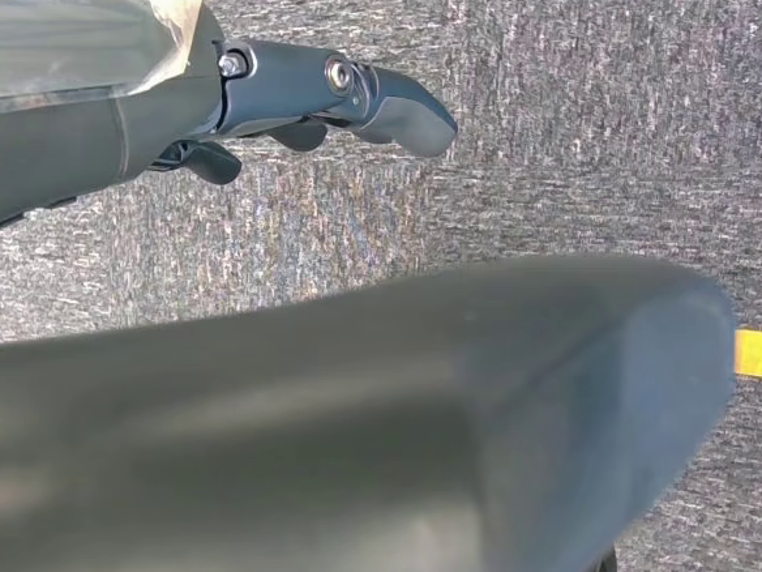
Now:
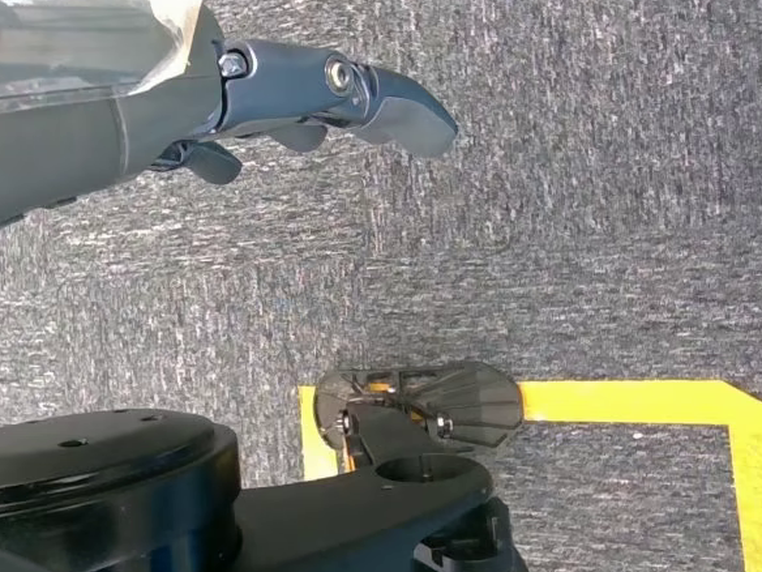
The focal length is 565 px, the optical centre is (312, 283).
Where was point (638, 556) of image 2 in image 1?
[673, 495]
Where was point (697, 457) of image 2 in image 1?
[759, 410]
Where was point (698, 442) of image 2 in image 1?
out of view
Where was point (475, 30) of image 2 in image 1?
out of view
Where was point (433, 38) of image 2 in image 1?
out of view
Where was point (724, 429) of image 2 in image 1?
out of view
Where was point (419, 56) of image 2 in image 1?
out of view
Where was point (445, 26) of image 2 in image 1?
out of view
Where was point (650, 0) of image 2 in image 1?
out of view
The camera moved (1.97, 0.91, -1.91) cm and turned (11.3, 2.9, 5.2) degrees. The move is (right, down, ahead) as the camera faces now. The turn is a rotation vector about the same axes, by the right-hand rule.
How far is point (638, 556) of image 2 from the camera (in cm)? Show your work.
Same point in image 1: (673, 495)
Lens distortion: small
With the camera's turn undone = (673, 495) rotated by (-11.3, -2.9, -5.2) degrees = (689, 588)
Shift in x = 689 - 638 = 51 px
Pixels from centre = 689 - 312 = 377 px
Depth = (focal length * move right - pixels from centre * move ahead) / shift = (565 * 1.97 - 377 * (-1.91)) / 51 = (1113.05 - (-720.07)) / 51 = 1833.12 / 51 = 35.9 cm
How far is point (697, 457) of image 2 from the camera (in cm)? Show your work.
Same point in image 1: (759, 410)
Lens distortion: small
With the camera's turn undone = (759, 410) rotated by (-11.3, -2.9, -5.2) degrees = (753, 484)
Shift in x = 753 - 697 = 56 px
Pixels from centre = 753 - 312 = 441 px
Depth = (focal length * move right - pixels from centre * move ahead) / shift = (565 * 1.97 - 441 * (-1.91)) / 56 = (1113.05 - (-842.31)) / 56 = 1955.36 / 56 = 34.9 cm
